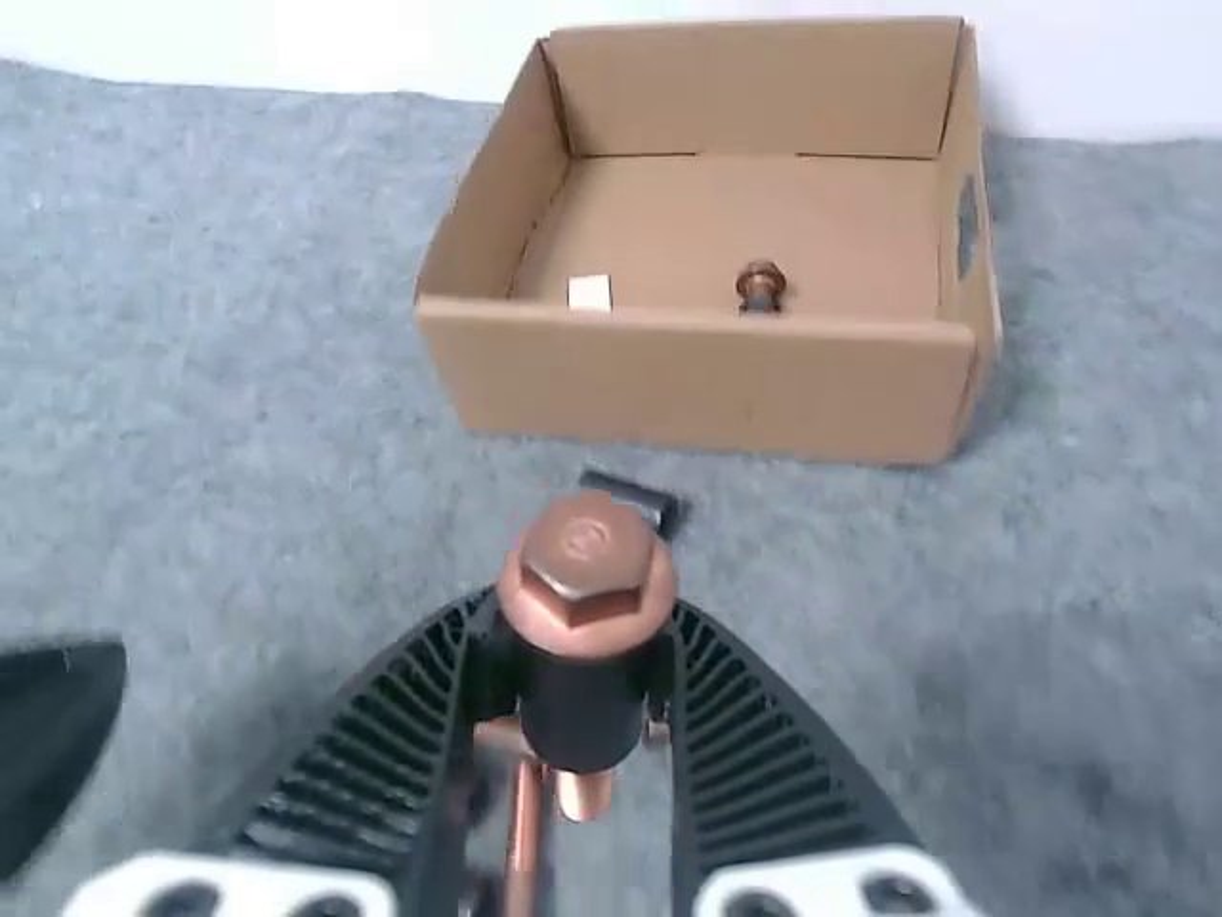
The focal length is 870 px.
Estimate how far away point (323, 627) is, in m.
0.30
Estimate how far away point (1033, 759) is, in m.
0.25
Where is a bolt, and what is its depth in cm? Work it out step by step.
Location: (760, 285)
Endpoints: (736, 286), (785, 286)
Size in the image = 785 - 736 = 49 px
Physical size ≈ 2.0 cm
Depth = focal length · physical size / size in the image = 870 · 2.0 / 49 = 35.5 cm
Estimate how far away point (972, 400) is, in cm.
27.6
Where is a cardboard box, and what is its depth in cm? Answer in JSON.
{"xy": [655, 157], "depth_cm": 43.4}
